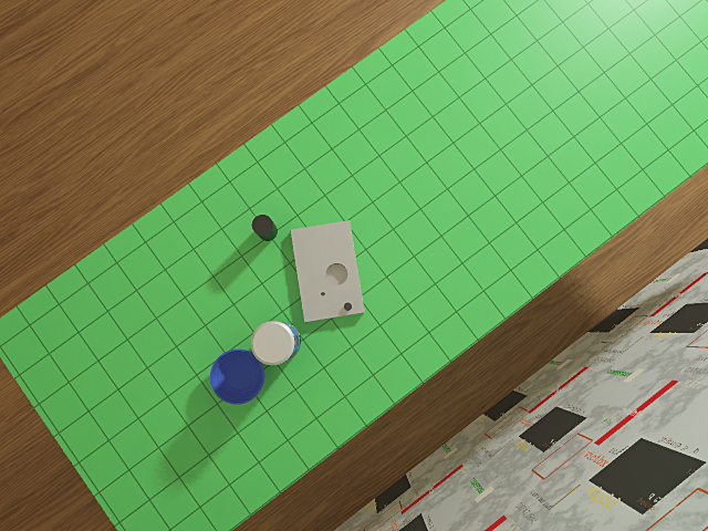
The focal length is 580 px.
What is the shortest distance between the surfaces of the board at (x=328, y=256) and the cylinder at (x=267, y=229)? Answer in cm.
2 cm

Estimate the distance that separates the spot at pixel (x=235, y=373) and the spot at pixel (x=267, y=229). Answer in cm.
25 cm

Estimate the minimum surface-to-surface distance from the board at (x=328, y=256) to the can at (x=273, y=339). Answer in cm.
2 cm

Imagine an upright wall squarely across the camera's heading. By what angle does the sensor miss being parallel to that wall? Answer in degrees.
84°

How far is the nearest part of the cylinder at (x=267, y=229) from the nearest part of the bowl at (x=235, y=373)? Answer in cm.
19 cm

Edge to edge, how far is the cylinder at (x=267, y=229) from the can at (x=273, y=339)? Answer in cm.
14 cm

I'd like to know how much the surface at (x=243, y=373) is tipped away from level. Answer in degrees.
0°

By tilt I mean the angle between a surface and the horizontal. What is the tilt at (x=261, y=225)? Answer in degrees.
0°

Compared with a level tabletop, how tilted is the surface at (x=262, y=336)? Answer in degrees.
1°

